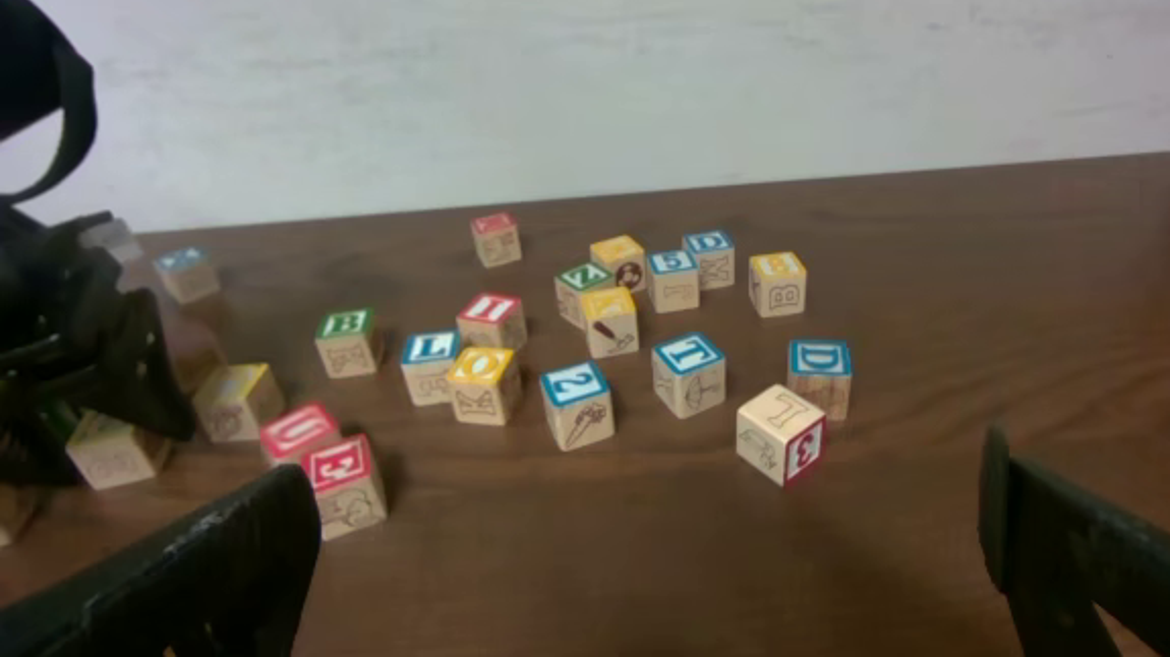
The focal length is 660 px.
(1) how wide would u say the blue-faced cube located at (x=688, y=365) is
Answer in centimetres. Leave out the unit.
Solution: 4.0
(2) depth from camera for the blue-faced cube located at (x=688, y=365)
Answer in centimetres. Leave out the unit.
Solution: 34.4
